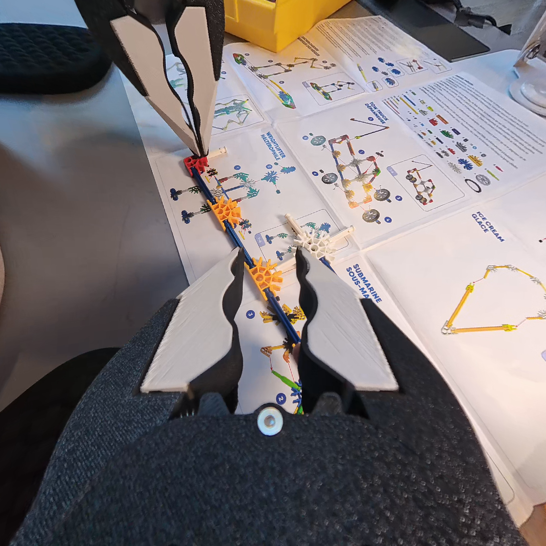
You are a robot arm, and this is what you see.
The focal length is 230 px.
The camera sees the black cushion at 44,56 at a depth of 11 inches.
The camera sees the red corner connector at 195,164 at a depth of 9 inches.
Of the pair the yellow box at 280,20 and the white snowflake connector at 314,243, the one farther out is the yellow box.
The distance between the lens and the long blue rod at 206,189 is 9 inches.
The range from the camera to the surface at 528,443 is 6 inches.
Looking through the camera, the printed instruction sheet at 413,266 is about 8 inches away.
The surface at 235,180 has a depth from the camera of 9 inches.
